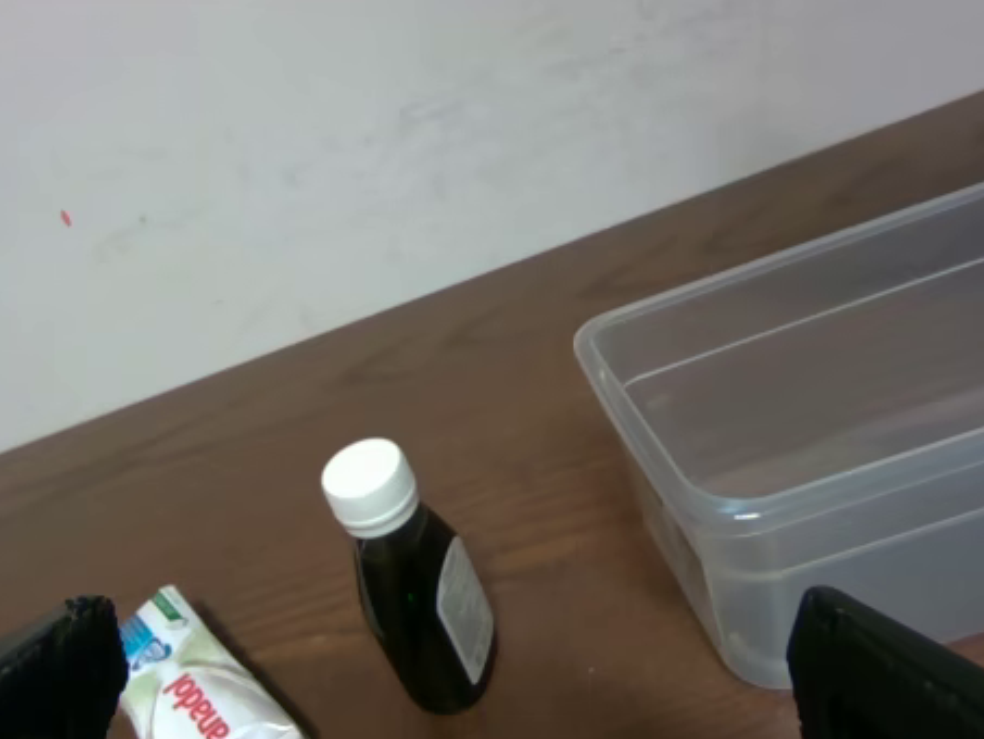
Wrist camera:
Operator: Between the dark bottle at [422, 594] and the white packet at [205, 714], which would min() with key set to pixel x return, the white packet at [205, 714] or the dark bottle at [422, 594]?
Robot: the white packet
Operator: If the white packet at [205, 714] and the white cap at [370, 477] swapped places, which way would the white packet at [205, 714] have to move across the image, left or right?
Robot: right
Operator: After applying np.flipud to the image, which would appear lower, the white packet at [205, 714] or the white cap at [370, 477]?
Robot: the white cap
